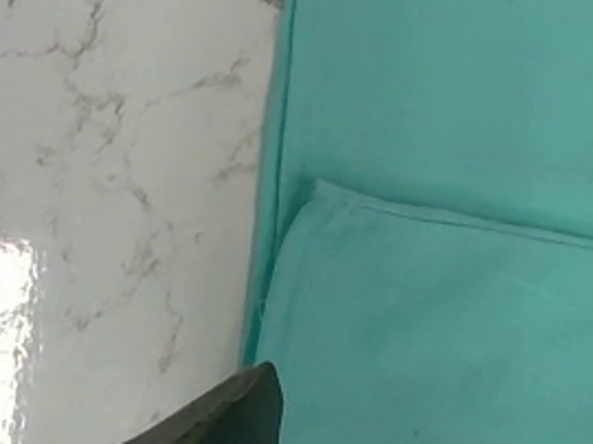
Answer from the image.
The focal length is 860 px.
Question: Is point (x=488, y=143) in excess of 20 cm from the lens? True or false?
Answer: True

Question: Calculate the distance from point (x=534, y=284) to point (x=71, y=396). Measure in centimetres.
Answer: 18.1 cm

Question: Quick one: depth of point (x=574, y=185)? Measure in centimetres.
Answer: 35.3 cm

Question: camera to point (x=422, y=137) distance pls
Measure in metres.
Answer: 0.342 m

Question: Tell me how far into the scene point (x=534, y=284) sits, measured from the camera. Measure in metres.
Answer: 0.347 m

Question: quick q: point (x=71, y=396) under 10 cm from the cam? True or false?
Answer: False

